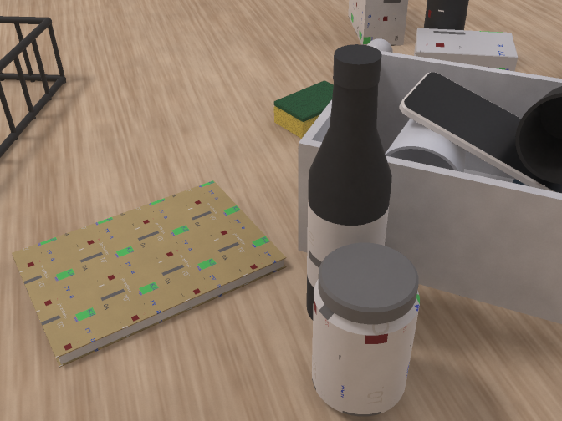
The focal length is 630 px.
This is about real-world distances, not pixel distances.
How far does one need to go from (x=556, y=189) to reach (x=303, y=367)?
259 mm

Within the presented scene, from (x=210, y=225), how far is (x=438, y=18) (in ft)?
1.45

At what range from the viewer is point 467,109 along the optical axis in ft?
1.91

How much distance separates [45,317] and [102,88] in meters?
0.44

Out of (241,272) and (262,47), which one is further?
(262,47)

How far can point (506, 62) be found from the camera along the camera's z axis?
773 mm

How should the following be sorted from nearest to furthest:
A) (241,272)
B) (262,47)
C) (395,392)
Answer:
(395,392)
(241,272)
(262,47)

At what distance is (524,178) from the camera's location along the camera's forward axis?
0.54 m

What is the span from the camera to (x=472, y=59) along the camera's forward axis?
0.78 metres

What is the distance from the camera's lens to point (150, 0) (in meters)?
1.14

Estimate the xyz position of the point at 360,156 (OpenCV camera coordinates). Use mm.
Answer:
(54, -36, 425)

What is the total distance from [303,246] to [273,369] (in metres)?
0.14

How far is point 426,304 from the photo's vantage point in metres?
0.54

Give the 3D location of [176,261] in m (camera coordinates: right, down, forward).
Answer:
(-0.095, 0.047, 0.572)

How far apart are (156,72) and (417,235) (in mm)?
525

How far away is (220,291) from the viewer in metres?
0.55

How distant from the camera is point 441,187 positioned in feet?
1.62

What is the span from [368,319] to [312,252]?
4.11 inches

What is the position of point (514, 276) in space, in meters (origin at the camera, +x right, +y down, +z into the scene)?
(0.189, 0.054, 0.516)

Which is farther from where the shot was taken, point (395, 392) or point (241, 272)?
point (241, 272)

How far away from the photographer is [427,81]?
597 millimetres

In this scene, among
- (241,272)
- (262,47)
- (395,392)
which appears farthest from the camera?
(262,47)
